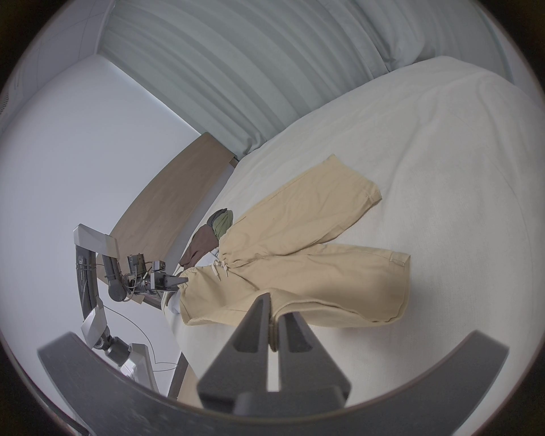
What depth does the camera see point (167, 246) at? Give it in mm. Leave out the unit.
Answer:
865
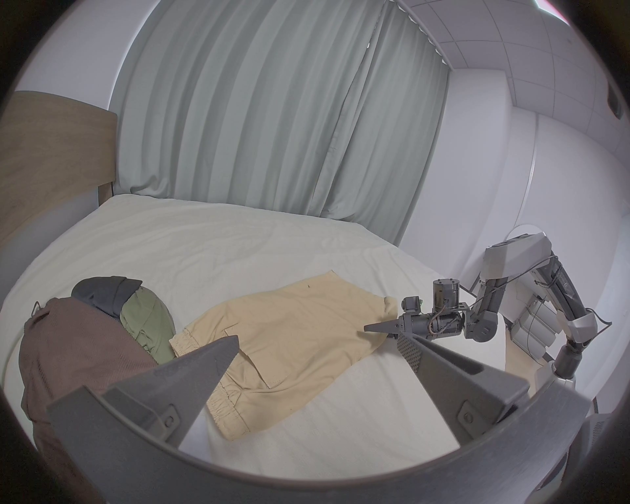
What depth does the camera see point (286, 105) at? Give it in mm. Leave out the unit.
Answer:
882
